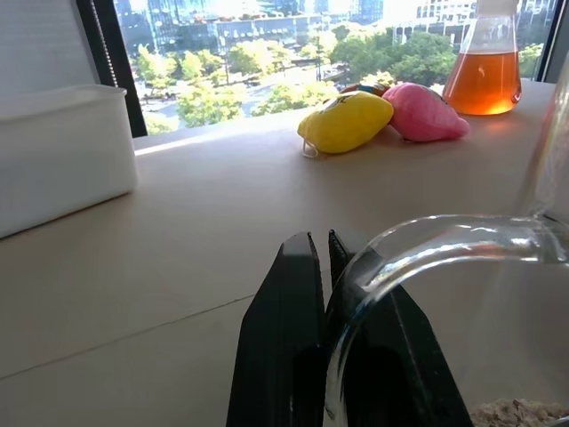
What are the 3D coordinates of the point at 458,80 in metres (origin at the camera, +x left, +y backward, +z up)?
(-0.243, -0.491, 0.187)

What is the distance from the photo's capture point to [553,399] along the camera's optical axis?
5.10 inches

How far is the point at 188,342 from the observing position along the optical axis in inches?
6.62

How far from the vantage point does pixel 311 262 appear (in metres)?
0.077

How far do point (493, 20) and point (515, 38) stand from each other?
0.037 metres

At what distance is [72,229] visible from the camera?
0.935 ft

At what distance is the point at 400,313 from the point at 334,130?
0.335 meters

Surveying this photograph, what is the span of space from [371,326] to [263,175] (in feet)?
0.988

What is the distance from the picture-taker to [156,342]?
170 mm

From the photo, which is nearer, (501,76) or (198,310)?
(198,310)

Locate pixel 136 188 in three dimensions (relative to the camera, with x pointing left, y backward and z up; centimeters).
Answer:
(15.0, -35.3, 2.5)

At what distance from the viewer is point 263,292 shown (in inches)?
2.79

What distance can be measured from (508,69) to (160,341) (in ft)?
1.715

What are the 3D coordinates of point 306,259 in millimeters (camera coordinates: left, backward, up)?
(-5, -78, -10)

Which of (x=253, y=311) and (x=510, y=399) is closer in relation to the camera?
(x=253, y=311)

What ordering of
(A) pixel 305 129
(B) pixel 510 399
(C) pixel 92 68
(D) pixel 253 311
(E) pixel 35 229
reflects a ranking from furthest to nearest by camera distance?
(C) pixel 92 68
(A) pixel 305 129
(E) pixel 35 229
(B) pixel 510 399
(D) pixel 253 311

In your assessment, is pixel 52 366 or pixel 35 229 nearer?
pixel 52 366

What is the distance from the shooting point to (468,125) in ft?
1.342

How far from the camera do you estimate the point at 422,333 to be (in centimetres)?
6.4

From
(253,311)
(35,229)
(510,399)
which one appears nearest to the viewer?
(253,311)

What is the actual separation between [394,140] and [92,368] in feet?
1.252

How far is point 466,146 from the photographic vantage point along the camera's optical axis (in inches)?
15.21

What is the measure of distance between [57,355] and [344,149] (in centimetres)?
31.4
